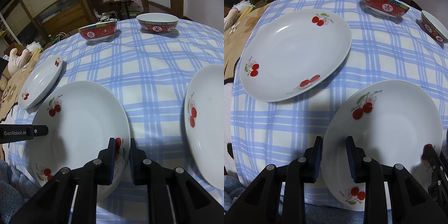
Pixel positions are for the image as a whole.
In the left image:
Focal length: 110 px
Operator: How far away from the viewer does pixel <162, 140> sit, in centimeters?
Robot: 11.6 cm
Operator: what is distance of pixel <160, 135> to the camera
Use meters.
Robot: 0.119 m
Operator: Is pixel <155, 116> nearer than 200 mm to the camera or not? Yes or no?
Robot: yes
